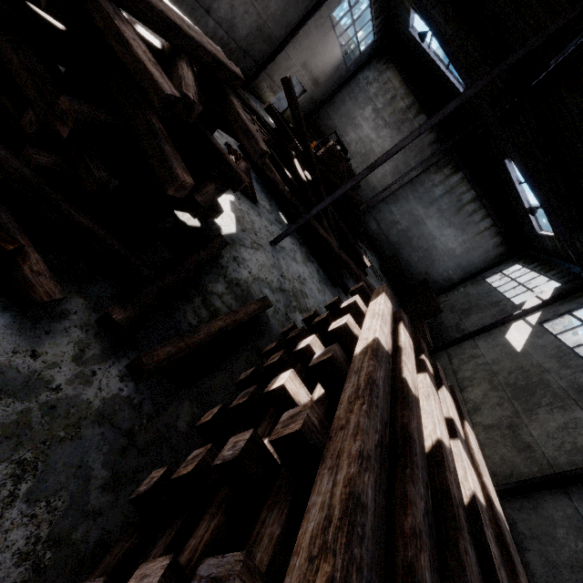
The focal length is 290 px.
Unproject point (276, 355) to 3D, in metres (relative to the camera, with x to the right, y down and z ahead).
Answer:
(-0.18, 0.75, 3.41)

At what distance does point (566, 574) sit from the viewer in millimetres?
5160

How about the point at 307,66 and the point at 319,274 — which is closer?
the point at 319,274

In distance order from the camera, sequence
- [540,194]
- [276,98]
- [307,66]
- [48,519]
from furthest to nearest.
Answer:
1. [276,98]
2. [307,66]
3. [540,194]
4. [48,519]

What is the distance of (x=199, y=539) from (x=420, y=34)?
53.0ft

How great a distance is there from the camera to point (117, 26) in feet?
8.98

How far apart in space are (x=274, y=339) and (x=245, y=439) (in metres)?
3.29

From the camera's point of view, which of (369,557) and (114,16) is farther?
(114,16)

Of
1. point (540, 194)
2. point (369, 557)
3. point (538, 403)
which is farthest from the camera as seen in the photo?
point (540, 194)

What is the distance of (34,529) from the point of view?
1.82 metres

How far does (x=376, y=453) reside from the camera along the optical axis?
58.5 inches

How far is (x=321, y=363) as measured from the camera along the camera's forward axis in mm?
2242

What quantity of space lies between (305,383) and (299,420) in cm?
147

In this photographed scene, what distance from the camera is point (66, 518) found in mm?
1957

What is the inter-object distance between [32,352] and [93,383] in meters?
0.50

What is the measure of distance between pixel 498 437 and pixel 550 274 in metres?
10.5

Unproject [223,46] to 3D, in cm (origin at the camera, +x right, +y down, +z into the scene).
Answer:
(-265, -956, 1139)

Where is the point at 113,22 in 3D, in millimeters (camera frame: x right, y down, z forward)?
(-1674, -2530, 2740)

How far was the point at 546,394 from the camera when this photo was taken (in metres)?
8.60

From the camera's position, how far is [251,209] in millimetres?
7230

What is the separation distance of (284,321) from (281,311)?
0.22m

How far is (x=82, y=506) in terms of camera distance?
2.05 m

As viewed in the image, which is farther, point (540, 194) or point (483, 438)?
point (540, 194)
